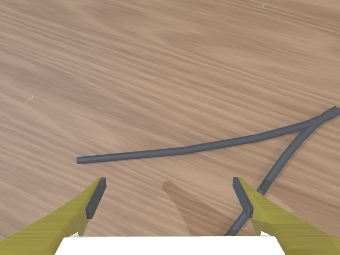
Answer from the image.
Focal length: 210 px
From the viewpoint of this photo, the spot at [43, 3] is 18.6 cm away.
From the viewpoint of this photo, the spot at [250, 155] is 15.1 cm away.
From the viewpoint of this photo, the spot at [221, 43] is 16.3 cm away.
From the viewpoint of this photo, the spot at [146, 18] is 17.3 cm away.
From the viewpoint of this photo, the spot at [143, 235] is 15.3 cm away.
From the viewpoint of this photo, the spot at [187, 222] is 15.1 cm away.
